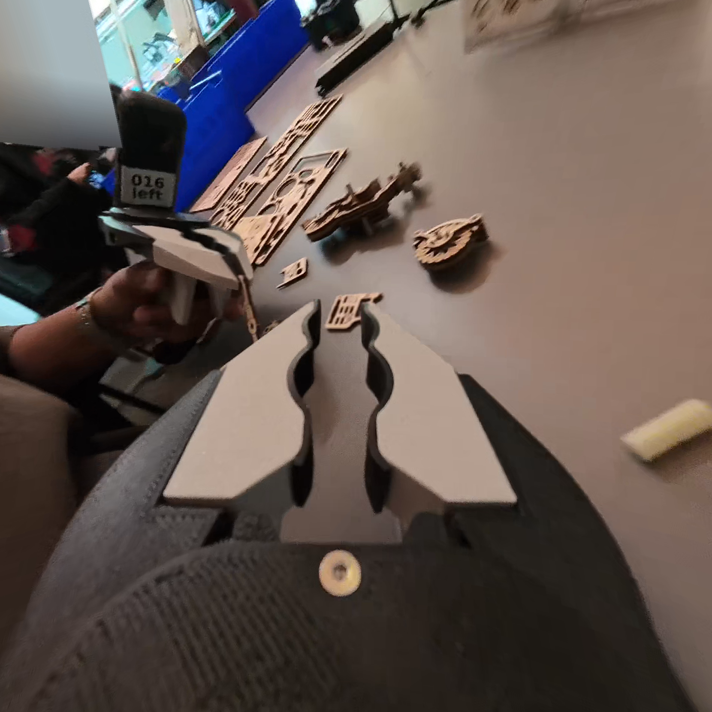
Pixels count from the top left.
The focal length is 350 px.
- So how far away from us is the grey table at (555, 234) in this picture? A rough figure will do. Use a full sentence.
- The range from the camera to the grey table at (555, 234) is 19 cm.
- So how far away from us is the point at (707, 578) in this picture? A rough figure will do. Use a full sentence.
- The range from the camera to the point at (707, 578) is 11 cm.
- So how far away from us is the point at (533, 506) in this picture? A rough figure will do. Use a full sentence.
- The range from the camera to the point at (533, 506) is 7 cm.
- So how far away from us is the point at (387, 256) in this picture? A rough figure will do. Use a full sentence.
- The range from the camera to the point at (387, 256) is 25 cm.
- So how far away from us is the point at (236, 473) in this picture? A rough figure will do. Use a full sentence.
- The range from the camera to the point at (236, 473) is 7 cm.
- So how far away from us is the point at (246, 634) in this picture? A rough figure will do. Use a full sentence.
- The range from the camera to the point at (246, 634) is 5 cm.
